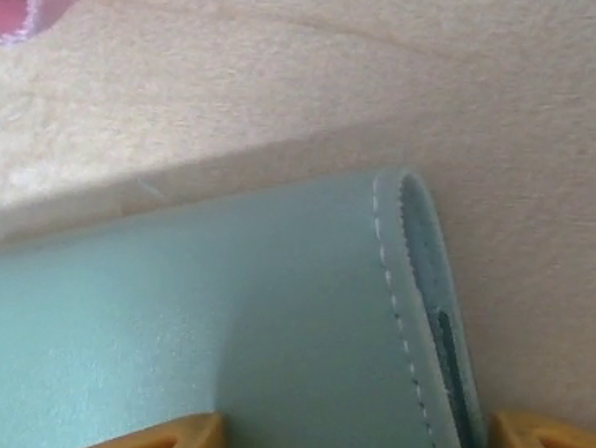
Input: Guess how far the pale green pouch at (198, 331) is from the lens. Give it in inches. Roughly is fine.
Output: 4 inches.
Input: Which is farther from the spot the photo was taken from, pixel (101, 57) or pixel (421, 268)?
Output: Pixel (101, 57).
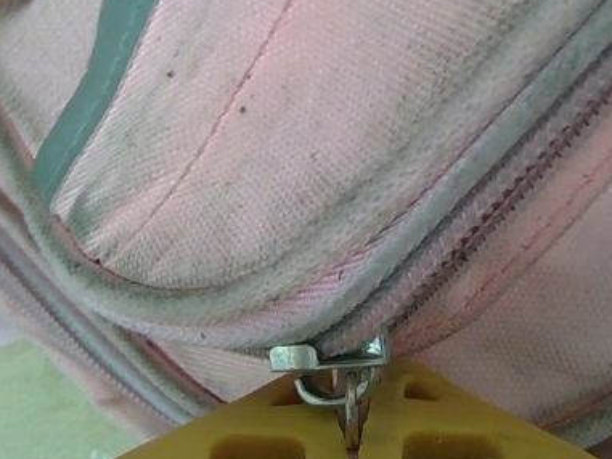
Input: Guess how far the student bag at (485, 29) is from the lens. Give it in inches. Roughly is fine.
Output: 3 inches.
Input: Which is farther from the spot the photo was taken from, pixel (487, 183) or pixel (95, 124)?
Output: Pixel (95, 124).
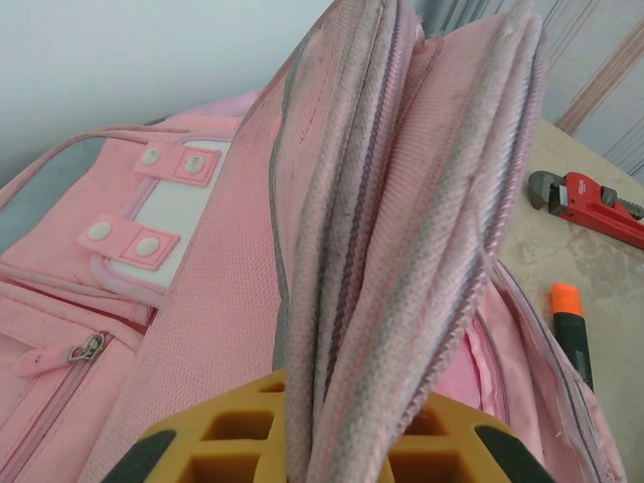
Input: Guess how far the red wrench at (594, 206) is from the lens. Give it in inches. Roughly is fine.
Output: 18 inches.
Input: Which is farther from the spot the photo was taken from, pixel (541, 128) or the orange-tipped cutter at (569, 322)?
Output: Pixel (541, 128).
